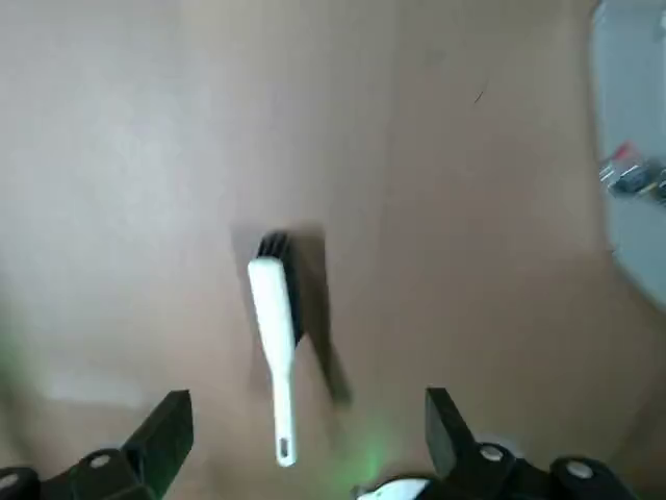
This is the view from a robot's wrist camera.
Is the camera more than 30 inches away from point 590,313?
no
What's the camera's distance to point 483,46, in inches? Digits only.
13.6
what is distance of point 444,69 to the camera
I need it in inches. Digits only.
14.1
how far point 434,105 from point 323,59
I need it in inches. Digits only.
4.4
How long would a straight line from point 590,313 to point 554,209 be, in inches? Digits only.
5.5
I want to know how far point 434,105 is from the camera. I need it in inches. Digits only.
14.7
